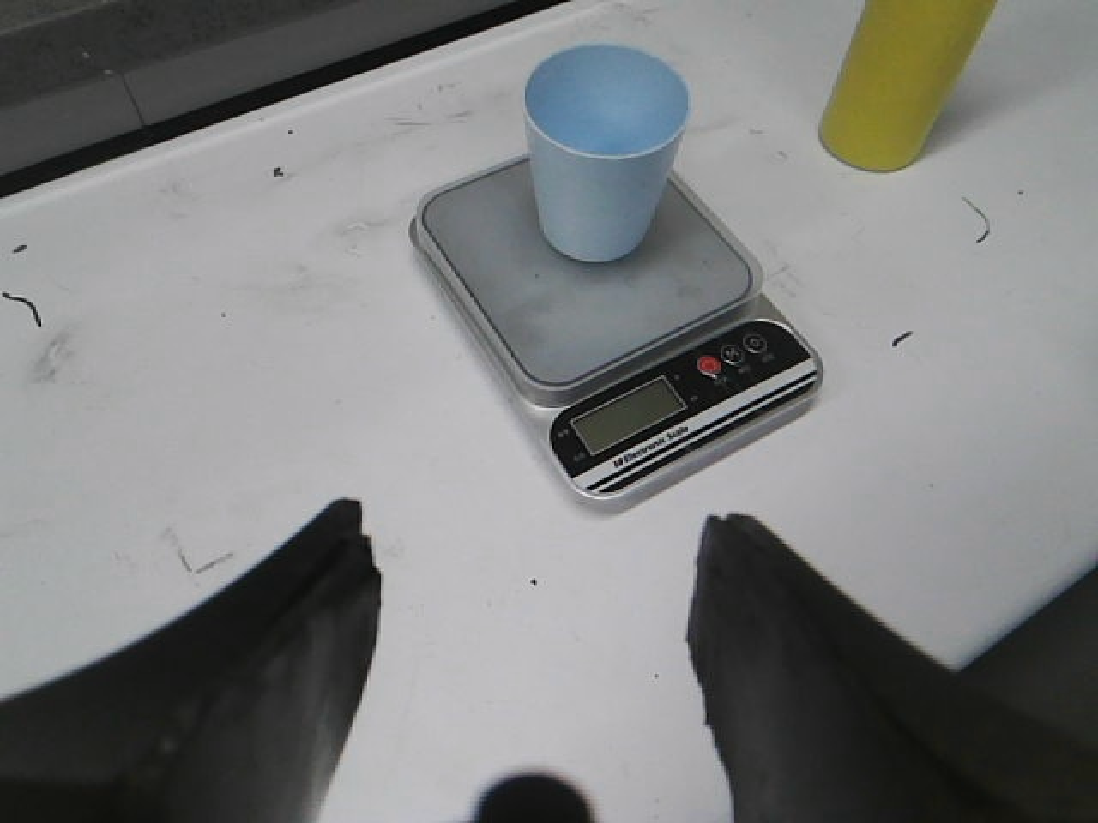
how long is the cup @ 608,107
(Unit: centimeters) Just the number.
Answer: 10.0
In the real world, how wide is the cup @ 608,107? (Unit: centimeters) Just the number.
Answer: 6.4
What's the depth of the cup @ 608,107 in this frame? (Unit: centimeters) Just the number.
Answer: 41.4
